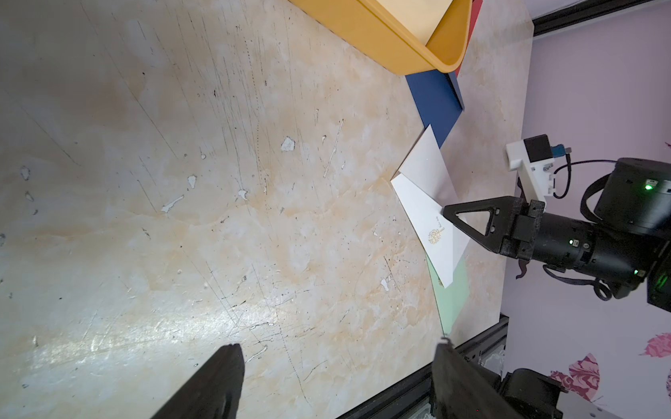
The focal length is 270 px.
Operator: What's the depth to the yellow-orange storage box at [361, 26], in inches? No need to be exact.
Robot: Around 9 inches.
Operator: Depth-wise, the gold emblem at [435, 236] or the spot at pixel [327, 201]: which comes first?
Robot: Pretty sure it's the spot at pixel [327, 201].
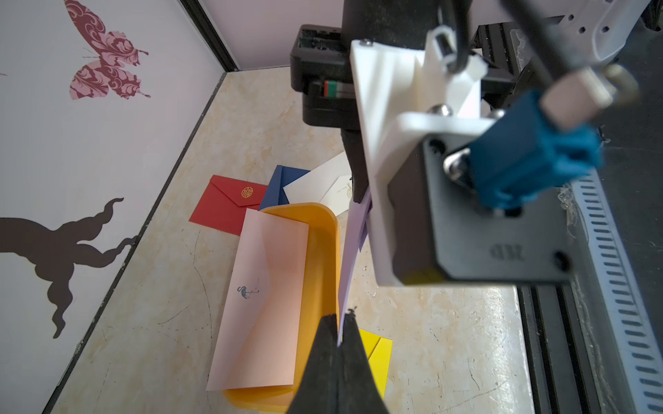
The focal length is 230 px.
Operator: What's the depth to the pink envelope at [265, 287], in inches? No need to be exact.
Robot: Around 13 inches.
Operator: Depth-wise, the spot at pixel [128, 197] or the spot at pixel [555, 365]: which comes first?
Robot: Pretty sure it's the spot at pixel [555, 365].
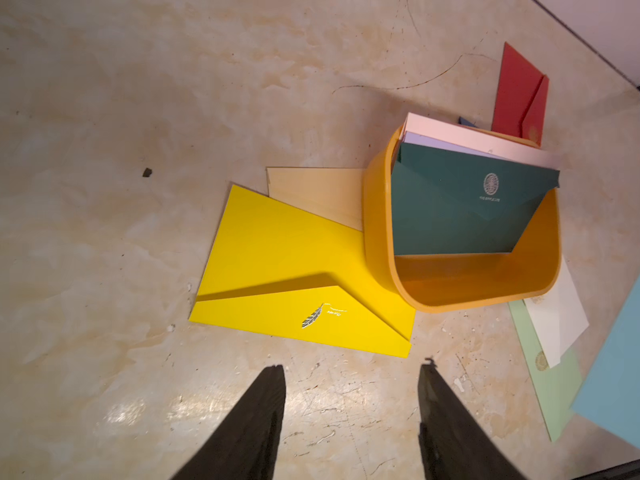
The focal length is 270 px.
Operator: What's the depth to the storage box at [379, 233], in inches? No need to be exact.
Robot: Around 9 inches.
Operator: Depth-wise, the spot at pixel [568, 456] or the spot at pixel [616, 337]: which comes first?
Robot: Pretty sure it's the spot at pixel [616, 337].
